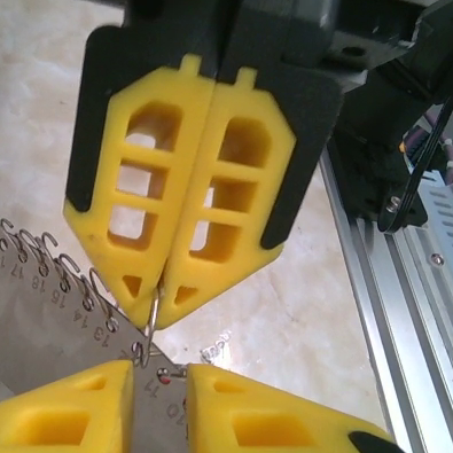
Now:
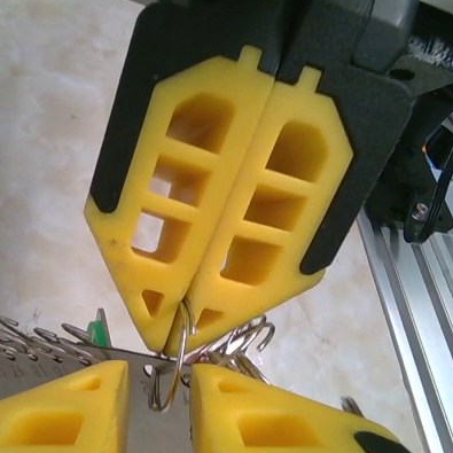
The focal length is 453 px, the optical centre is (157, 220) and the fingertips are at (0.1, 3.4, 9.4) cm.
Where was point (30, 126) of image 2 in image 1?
[19, 109]
